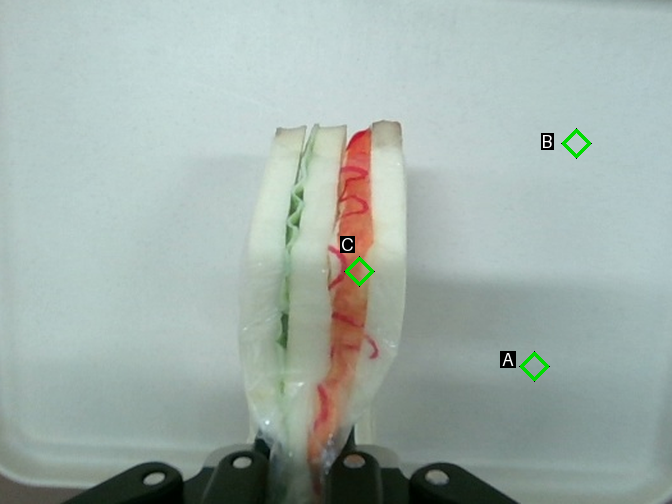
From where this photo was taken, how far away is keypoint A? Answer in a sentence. It's about 10.0 in away.
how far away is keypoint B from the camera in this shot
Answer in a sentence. It's 9.3 in away.
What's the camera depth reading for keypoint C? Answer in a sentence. It's roughly 4.8 in from the lens.
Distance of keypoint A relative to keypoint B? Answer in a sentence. The distance is about 4.5 in.
